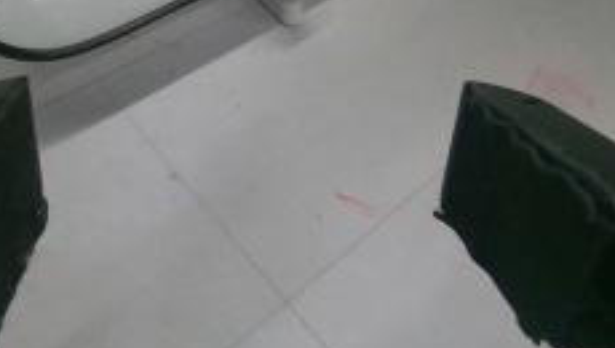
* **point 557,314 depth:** 89 mm.
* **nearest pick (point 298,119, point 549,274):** Point 549,274.
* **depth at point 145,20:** 164 mm.
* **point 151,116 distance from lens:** 179 mm.
